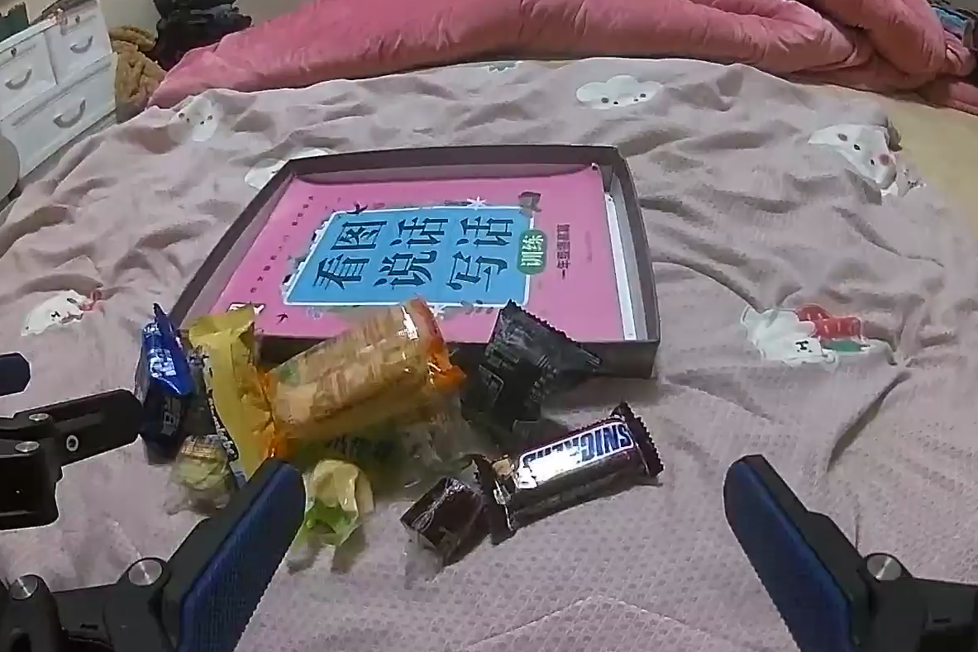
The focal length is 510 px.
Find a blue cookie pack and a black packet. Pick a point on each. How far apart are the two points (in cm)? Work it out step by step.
Blue cookie pack: at (164, 378), depth ≈ 21.5 cm
Black packet: at (524, 373), depth ≈ 22.4 cm
Difference across the image ≈ 18.6 cm
Depth difference = 22.4 − 21.5 = 0.9 cm
Straight-line distance = √(difference across the image² + depth difference²) = √(18.6² + 0.9²) = 18.6 cm
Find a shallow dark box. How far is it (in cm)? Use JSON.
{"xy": [644, 274], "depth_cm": 29.4}
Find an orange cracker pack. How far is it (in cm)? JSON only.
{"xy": [359, 373], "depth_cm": 21.0}
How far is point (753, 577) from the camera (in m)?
0.175
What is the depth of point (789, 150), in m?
0.417
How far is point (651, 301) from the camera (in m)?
0.271
